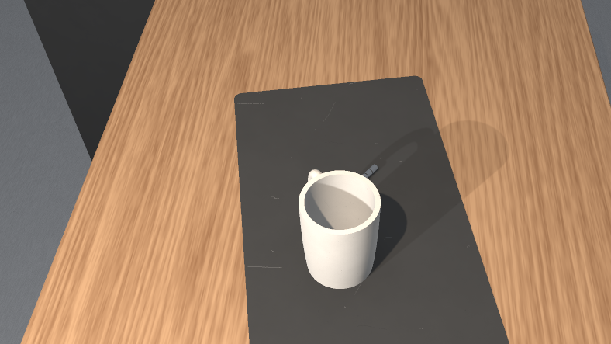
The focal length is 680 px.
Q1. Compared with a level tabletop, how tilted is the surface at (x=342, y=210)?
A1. 88°

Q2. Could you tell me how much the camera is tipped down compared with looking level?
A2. 49°

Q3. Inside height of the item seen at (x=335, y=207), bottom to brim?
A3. 8.8cm

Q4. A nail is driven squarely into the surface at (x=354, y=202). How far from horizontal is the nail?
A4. 1°

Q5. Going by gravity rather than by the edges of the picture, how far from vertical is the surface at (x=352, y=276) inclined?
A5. 4°

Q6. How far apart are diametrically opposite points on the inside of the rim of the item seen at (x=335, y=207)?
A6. 6.1cm

